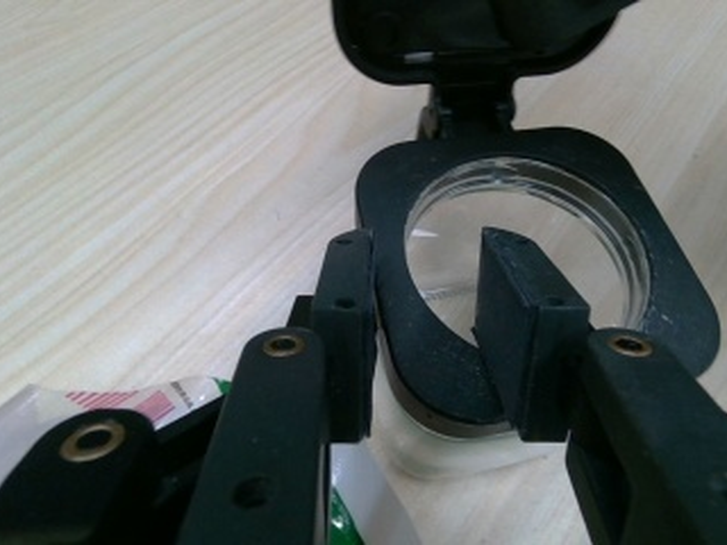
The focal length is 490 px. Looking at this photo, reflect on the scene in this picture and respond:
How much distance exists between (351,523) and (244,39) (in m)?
0.25

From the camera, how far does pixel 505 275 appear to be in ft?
0.29

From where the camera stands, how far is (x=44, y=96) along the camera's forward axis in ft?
0.83

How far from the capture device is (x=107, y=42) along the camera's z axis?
0.902 ft

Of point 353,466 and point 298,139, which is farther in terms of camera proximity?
point 298,139

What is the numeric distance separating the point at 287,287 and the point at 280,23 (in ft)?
0.57

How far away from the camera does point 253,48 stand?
275 millimetres

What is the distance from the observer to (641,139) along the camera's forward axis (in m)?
0.25

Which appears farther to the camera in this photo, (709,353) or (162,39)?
(162,39)

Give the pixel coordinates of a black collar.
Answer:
(550, 153)

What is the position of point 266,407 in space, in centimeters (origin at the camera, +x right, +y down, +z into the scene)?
(-1.2, 1.7, 6.1)

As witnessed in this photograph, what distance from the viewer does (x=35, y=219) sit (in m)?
0.22

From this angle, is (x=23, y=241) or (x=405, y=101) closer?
(x=23, y=241)

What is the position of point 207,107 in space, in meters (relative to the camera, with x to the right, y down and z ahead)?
(-0.077, -0.082, 0.251)

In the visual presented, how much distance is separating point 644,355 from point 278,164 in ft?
0.63

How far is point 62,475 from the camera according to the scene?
53mm

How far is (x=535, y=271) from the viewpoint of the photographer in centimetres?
8.9

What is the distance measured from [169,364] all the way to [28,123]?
14.9 centimetres
